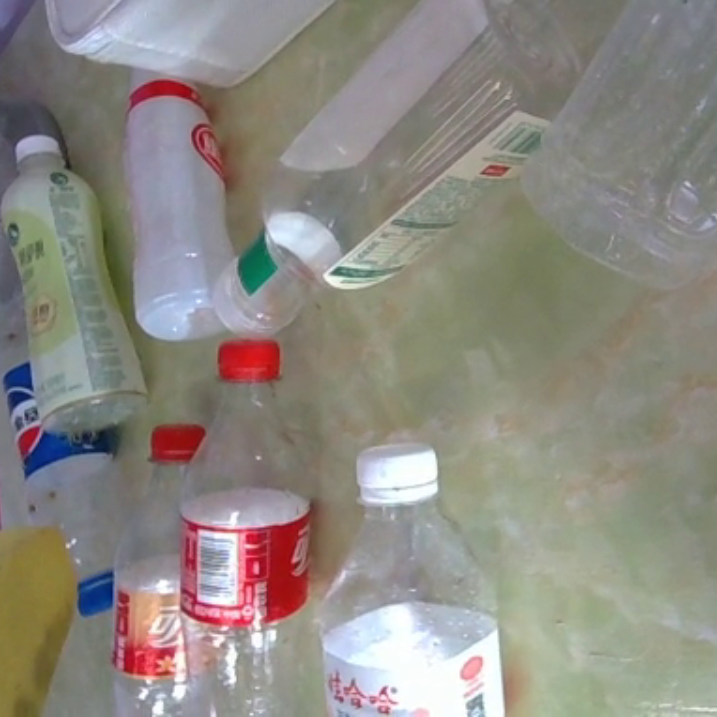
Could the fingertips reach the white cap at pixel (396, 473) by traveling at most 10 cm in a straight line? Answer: No
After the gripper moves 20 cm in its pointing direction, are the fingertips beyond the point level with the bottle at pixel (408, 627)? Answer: Yes
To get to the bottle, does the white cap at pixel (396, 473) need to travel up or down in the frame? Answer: Down
